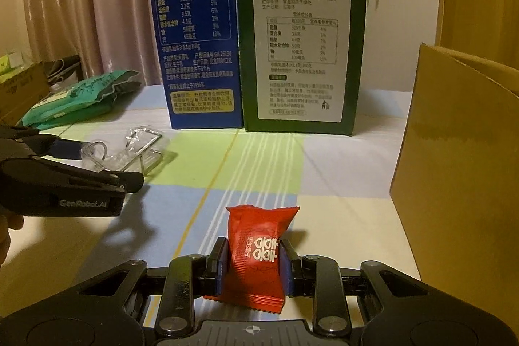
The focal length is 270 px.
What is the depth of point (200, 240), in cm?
19.0
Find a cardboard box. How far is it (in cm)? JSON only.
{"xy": [468, 185], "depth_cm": 10.3}
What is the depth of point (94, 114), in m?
0.37
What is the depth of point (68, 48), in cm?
121.7
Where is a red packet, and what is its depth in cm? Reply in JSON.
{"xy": [252, 284], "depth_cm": 13.0}
